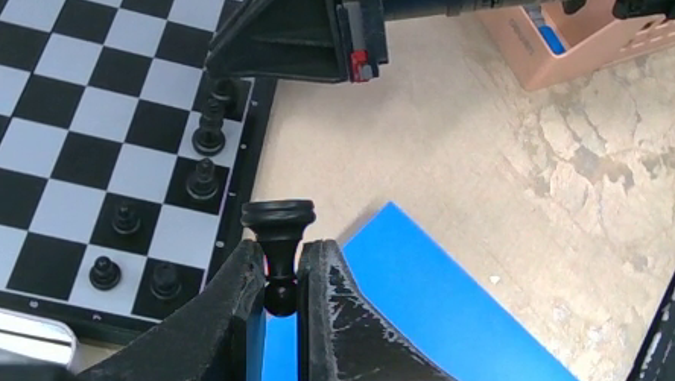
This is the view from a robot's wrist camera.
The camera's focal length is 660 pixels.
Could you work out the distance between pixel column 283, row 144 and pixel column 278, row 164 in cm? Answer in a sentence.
The distance is about 1.5 cm.

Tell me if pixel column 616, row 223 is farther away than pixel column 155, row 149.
yep

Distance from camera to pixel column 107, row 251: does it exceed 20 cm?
yep

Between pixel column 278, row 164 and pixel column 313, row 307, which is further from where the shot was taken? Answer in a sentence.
Pixel column 278, row 164 is the farther one.

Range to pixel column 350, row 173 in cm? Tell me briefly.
Roughly 41.8 cm from the viewpoint.

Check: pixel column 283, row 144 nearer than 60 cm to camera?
yep

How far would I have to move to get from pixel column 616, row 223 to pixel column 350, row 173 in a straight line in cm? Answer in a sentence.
It comes to 18.7 cm.

